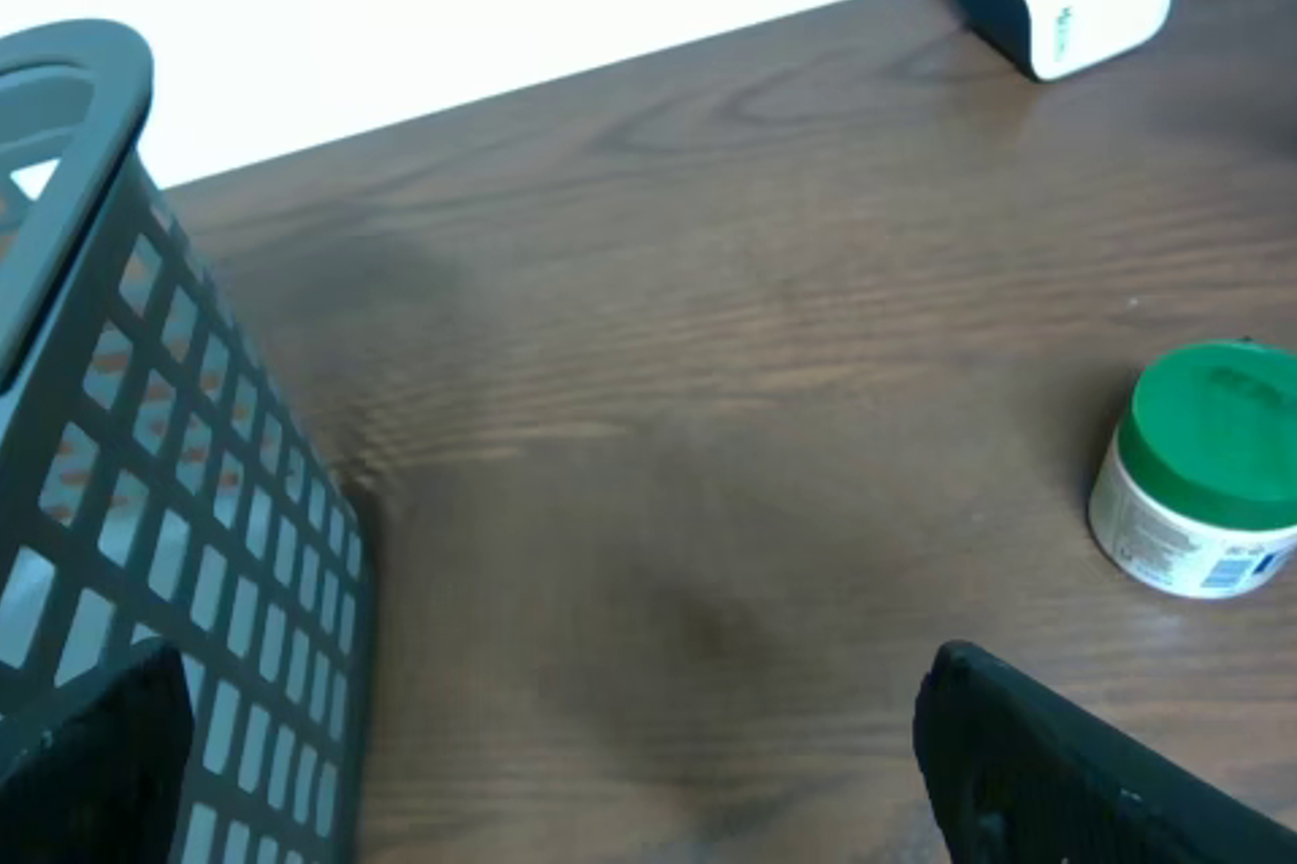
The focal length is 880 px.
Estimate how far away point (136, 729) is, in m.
0.085
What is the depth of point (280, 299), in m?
0.631
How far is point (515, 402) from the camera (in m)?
0.511
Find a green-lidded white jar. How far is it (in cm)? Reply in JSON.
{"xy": [1233, 456], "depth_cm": 29.3}
